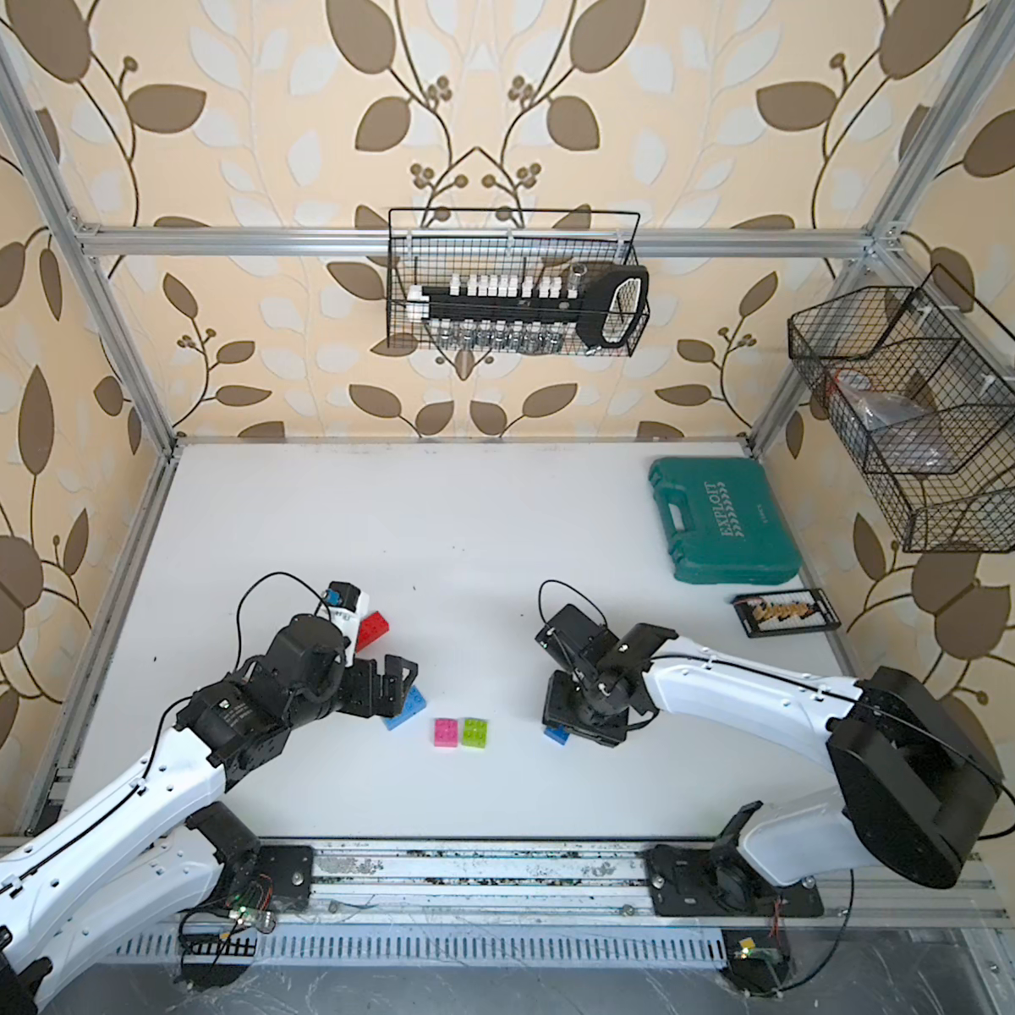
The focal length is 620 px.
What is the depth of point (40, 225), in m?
0.893
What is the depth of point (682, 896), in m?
0.738
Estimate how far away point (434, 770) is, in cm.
85.6
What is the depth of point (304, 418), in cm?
122.3
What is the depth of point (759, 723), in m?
0.526
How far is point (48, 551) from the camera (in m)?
0.917
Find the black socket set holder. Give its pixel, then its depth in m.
(600, 305), 0.844 m
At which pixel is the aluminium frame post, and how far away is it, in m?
(996, 36), 0.723 m
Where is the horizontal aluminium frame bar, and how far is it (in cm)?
(79, 244), 93.4 cm
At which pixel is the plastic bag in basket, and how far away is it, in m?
(904, 434), 0.713 m
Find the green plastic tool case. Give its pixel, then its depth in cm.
(723, 518), 104.4 cm
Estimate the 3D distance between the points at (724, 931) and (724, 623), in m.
0.418
